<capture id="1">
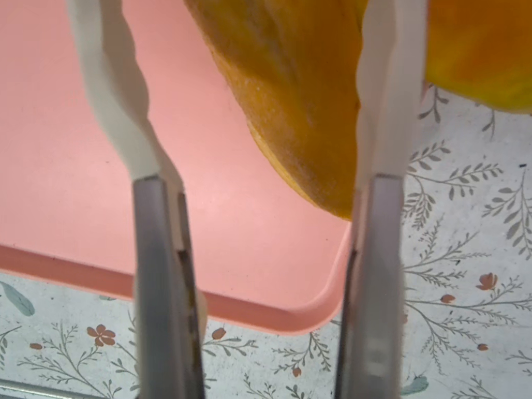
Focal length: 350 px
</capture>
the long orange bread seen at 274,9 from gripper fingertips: 0.10 m
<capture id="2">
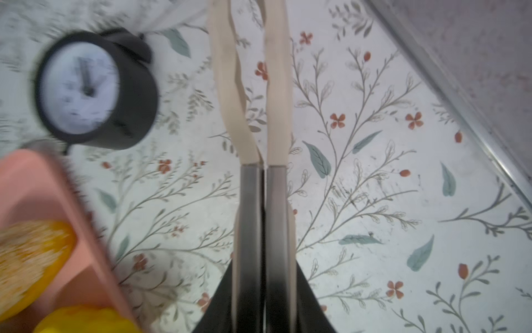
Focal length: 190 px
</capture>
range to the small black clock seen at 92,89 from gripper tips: 0.19 m
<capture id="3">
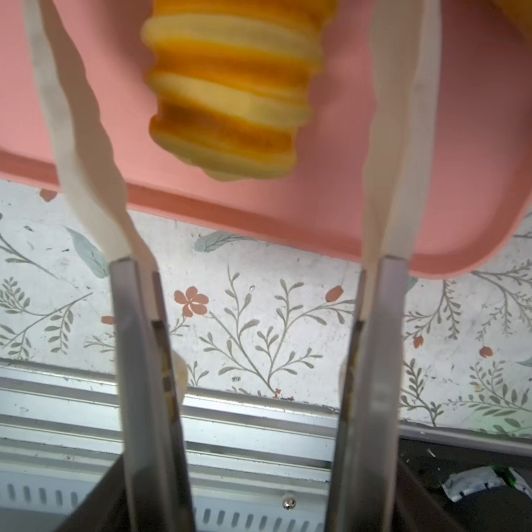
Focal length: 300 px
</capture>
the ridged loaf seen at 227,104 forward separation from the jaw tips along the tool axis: 0.04 m
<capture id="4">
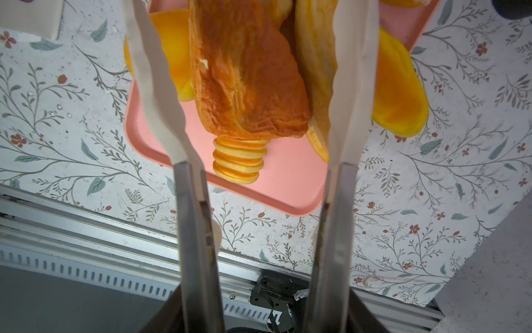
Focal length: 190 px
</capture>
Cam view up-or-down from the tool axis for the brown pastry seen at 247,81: up
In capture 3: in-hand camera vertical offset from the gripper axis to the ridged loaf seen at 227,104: 0.09 m up
